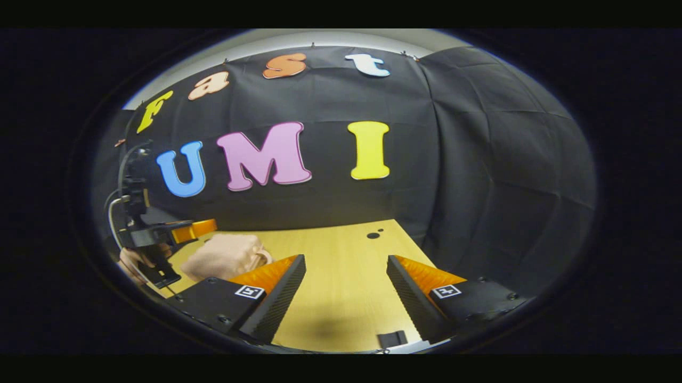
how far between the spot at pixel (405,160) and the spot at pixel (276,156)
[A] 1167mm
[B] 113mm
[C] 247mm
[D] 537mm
[D]
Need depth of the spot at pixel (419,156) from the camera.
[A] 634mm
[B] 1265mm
[A]
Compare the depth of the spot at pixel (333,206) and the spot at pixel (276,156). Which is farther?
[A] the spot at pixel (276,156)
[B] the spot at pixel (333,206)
[B]
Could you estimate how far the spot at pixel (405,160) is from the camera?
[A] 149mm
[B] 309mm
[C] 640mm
[C]
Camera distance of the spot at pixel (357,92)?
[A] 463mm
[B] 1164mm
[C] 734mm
[A]
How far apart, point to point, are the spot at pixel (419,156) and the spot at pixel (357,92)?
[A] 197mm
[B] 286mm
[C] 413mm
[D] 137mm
[C]
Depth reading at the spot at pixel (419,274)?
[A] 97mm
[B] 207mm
[A]
